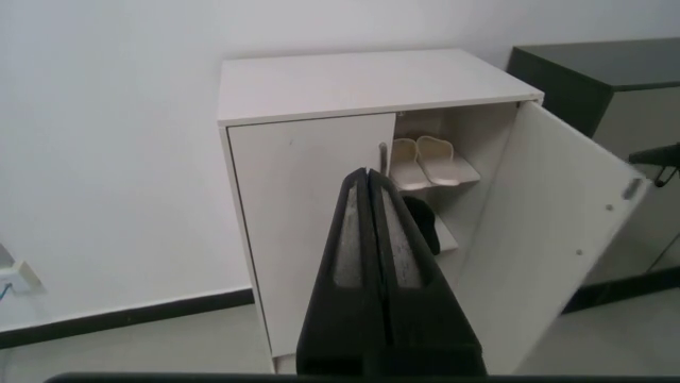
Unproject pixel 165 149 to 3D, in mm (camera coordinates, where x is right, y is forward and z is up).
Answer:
(-343, 684, 92)

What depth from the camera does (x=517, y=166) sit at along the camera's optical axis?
575mm

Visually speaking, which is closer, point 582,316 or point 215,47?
point 215,47

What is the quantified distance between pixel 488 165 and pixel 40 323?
3.724 ft

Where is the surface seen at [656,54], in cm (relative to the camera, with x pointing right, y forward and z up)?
(64.6, 71.2, 28.9)

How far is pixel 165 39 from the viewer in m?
0.57

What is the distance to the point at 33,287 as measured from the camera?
0.80m

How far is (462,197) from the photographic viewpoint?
2.451 ft

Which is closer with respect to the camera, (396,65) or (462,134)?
(396,65)

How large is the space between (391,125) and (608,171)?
30.5 centimetres

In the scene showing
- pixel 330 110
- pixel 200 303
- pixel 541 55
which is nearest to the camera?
pixel 330 110

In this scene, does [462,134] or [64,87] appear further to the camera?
[462,134]

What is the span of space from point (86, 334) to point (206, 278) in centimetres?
36.4

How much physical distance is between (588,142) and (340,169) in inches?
13.66

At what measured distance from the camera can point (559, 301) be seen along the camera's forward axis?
1.971ft

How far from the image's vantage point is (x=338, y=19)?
0.62 metres

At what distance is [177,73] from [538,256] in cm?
70.4

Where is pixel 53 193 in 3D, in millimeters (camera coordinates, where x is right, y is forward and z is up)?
(-566, 683, 6)

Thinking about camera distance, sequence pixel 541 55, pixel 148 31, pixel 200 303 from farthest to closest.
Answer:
1. pixel 200 303
2. pixel 541 55
3. pixel 148 31

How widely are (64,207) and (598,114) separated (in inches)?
39.88

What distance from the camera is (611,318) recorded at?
114.4 centimetres

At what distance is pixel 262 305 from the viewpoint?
635 millimetres

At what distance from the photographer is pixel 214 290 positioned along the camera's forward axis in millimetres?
960
